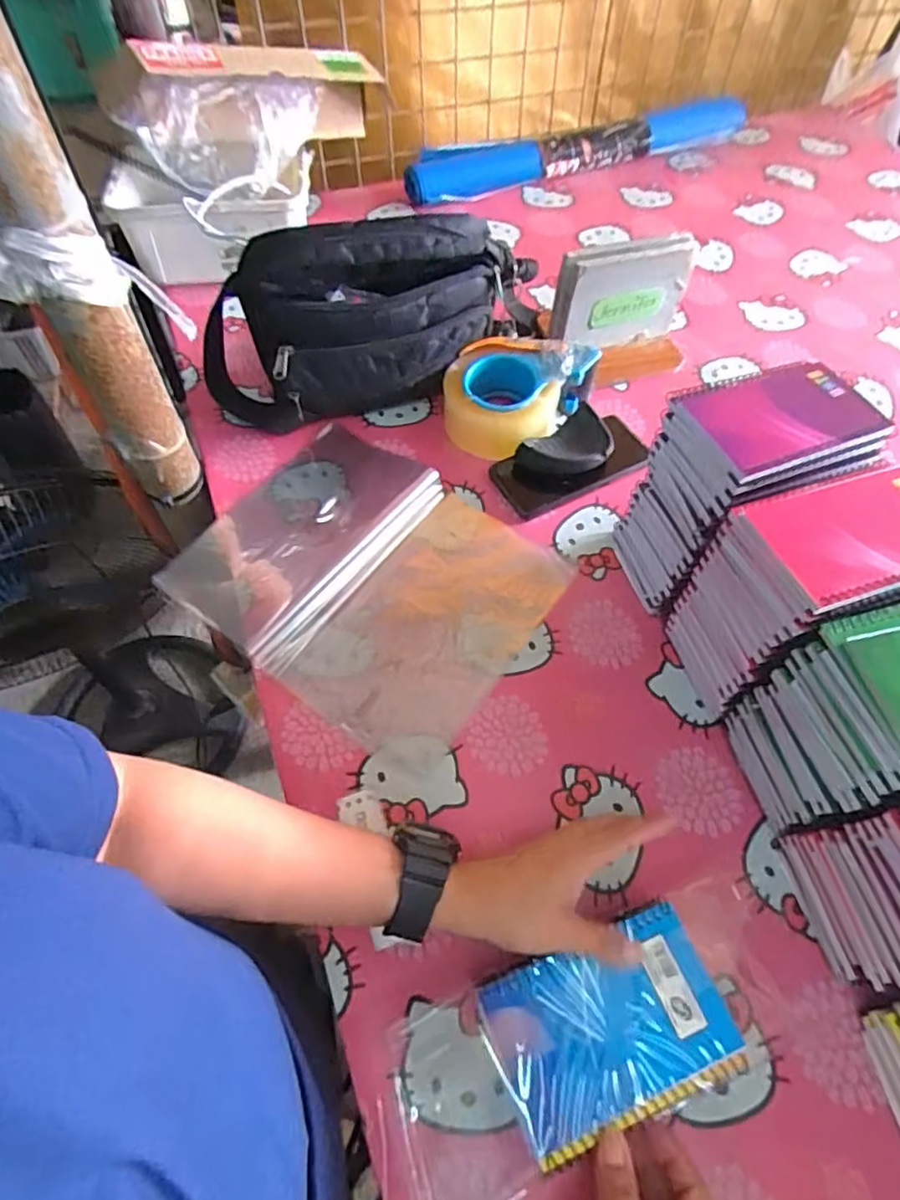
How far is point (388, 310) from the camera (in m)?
0.596
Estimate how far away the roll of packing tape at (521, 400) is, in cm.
67.0
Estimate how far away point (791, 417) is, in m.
0.455
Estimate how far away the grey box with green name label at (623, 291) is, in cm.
71.8
